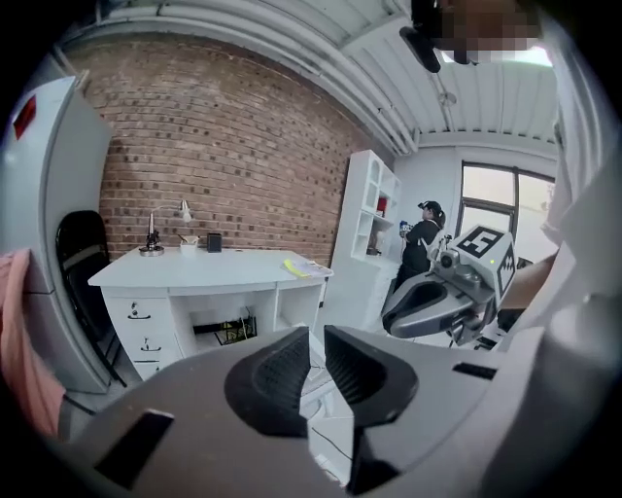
| lens-to-point at (220, 181) distance | 35 inches. |
| less depth (the point at (306, 212) vs the point at (373, 232)) | The point at (306, 212). |
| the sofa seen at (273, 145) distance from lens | Not in view. |
| sensor-to-desk seen at (205, 267) distance | 25 inches. |
